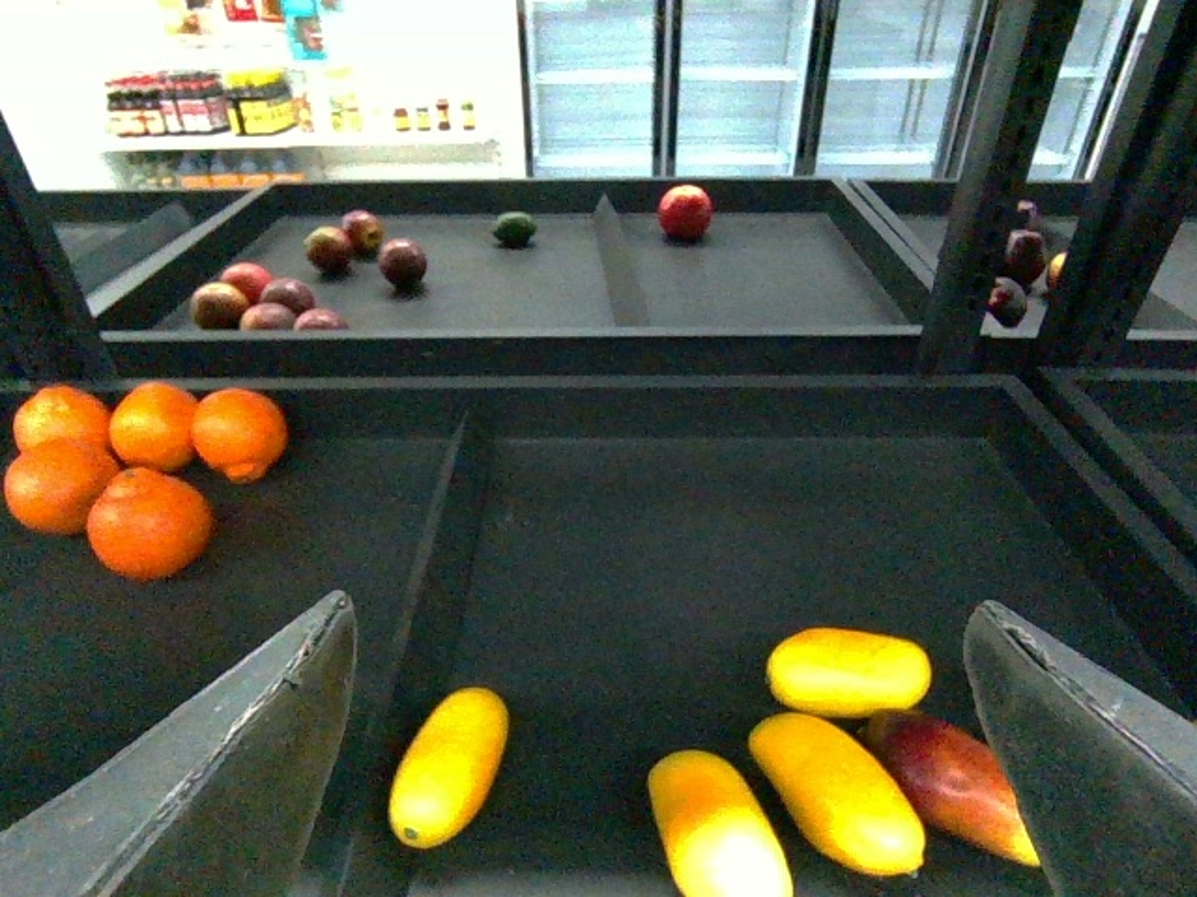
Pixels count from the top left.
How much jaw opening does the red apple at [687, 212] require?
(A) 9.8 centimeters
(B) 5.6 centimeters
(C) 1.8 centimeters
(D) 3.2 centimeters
A
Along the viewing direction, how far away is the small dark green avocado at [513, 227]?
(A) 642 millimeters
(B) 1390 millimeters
B
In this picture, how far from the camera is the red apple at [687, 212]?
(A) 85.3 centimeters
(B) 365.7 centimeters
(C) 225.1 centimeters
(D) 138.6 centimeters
D
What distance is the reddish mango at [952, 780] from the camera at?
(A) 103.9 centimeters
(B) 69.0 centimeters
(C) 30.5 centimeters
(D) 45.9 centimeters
D
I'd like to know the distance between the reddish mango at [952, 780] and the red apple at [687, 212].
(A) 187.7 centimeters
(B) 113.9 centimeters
B
